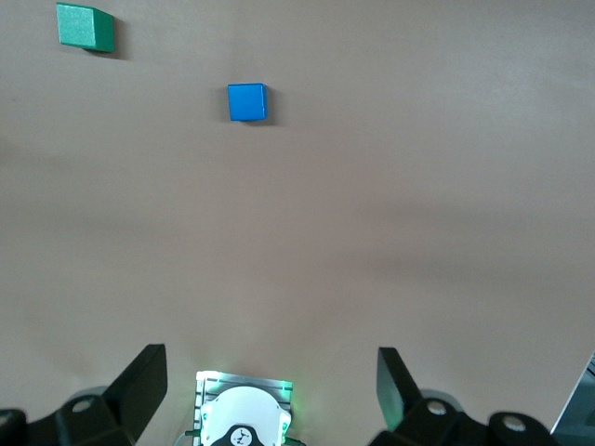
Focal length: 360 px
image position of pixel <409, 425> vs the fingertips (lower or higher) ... Lower.
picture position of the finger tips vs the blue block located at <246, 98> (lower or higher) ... Lower.
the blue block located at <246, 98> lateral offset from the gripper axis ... 2.4 inches left.
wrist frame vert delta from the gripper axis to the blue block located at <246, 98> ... 7.7 inches up.
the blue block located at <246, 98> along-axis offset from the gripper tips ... 14.4 inches.
